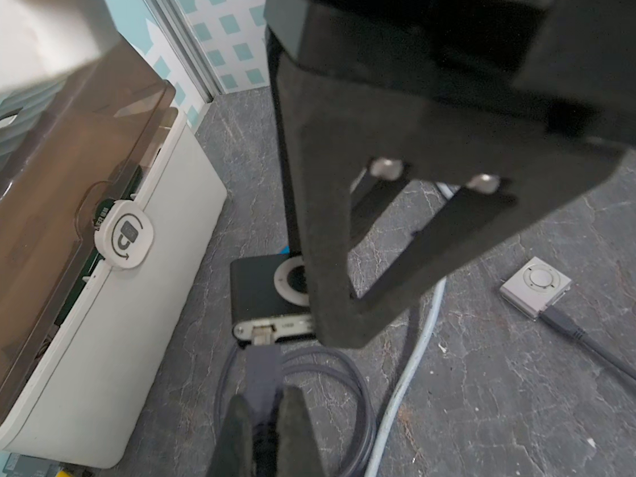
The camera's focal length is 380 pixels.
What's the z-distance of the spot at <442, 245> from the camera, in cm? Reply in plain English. Roughly 10.1 cm from the viewpoint.
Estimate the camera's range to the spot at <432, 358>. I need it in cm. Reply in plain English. It's 32.5 cm away.
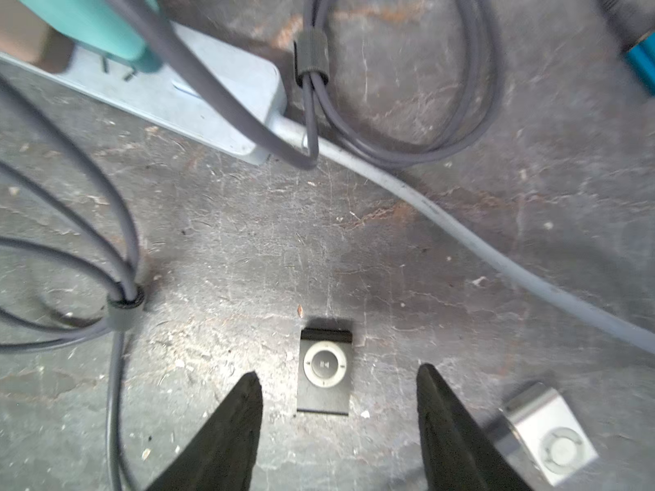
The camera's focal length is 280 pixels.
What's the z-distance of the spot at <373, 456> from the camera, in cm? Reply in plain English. Roughly 15.9 cm from the viewpoint.
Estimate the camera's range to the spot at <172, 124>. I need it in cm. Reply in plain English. It's 13.0 cm away.
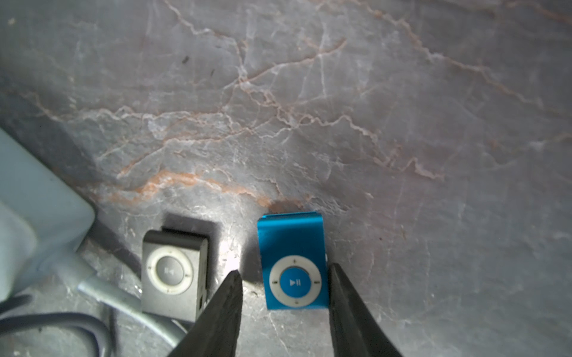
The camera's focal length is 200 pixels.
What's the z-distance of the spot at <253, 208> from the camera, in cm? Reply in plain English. Roughly 9.6 cm from the viewpoint.
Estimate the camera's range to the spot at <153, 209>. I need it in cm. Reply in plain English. It's 10.2 cm away.
